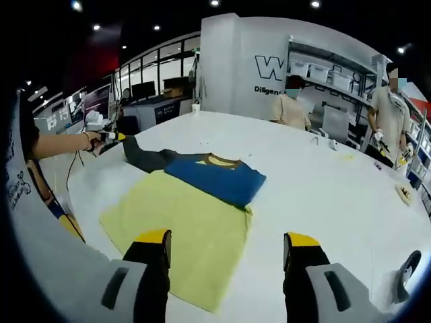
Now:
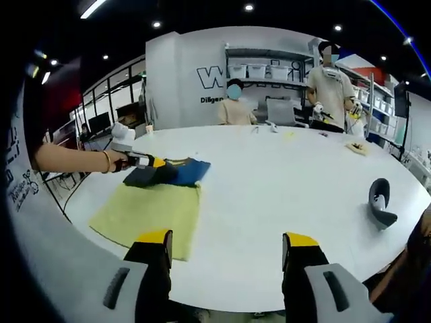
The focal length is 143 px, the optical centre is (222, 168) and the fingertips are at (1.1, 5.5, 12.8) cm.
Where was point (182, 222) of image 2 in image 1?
[218, 256]
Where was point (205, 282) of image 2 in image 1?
out of view
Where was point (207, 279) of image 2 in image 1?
out of view
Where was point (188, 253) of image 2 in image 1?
[220, 302]
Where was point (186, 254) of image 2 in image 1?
[217, 304]
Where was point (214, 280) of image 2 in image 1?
out of view
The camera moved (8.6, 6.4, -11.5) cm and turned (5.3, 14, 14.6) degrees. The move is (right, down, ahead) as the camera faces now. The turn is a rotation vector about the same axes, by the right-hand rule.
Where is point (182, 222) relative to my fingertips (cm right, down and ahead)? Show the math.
In image 1: (218, 256)
Lens distortion: too large to triangulate
Depth ≈ 32.8 cm
Right of the camera ≈ -10.0 cm
Down from the camera ≈ 13.4 cm
From the fingertips = (right, down, depth) - fingertips = (-10.0, 13.4, 32.8) - (1.1, 5.5, 12.8) = (-11.1, 7.9, 20.0) cm
Would the fingertips close on that exact spot? no
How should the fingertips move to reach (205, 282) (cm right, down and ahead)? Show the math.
In image 1: out of view, so can't triangulate
Depth ≈ 19.7 cm
Right of the camera ≈ -3.3 cm
Down from the camera ≈ 20.7 cm
From the fingertips = (right, down, depth) - fingertips = (-3.3, 20.7, 19.7) - (1.1, 5.5, 12.8) = (-4.4, 15.2, 6.9) cm
Would the fingertips close on that exact spot? no
